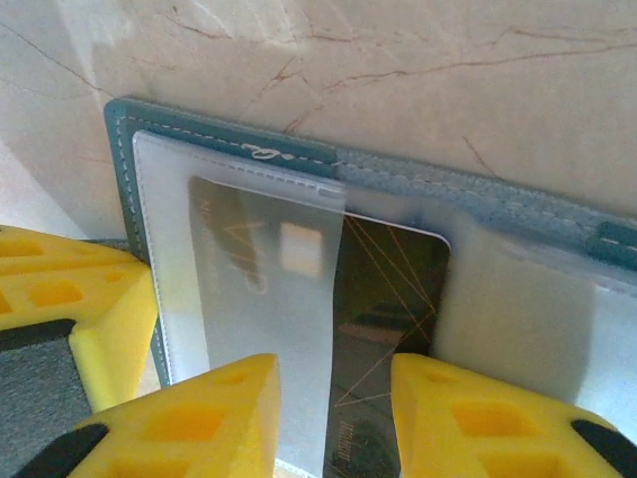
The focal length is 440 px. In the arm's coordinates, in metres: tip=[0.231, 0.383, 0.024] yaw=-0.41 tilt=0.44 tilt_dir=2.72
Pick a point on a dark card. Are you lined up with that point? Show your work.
Dark card: at (388, 276)
Where the gripper would land: (348, 355)
Error right in the image ~ 0.008 m
Error up in the image ~ 0.024 m
Image right, in the arm's axes = (cos(yaw), sin(yaw)) = (cos(-0.41), sin(-0.41)) = (0.917, -0.399)
Image up, in the arm's axes = (-sin(yaw), cos(yaw)) = (0.399, 0.917)
Move = error right * image right + error up * image up = 0.008 * (0.917, -0.399) + 0.024 * (0.399, 0.917) = (0.017, 0.019) m
Target = tip + move = (0.231, 0.383) + (0.017, 0.019) = (0.248, 0.402) m
Distance to move = sqrt(0.017**2 + 0.019**2) = 0.025 m
Lined up (within 0.02 m)? 0.025 >= 0.02, so no
